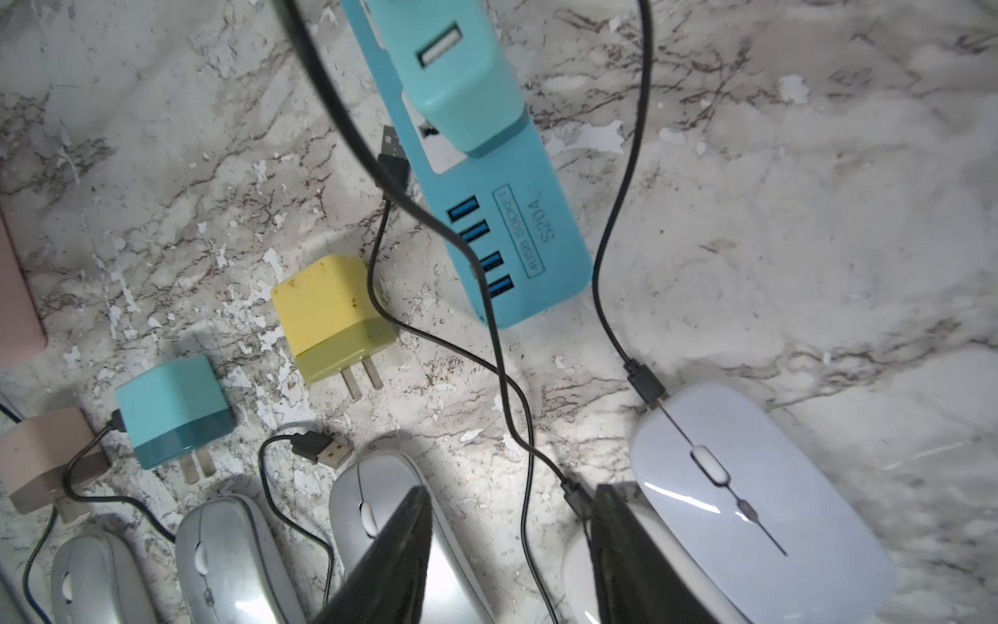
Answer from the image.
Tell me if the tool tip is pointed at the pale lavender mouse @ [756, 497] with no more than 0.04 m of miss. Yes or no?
no

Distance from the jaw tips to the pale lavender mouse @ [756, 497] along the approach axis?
about 0.032 m

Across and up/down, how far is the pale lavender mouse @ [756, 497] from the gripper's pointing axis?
right: 0.101 m, down: 0.037 m

